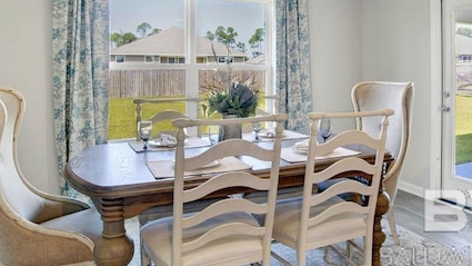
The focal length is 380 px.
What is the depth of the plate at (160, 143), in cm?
237.7
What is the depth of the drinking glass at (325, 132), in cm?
234.2
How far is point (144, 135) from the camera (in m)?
2.34
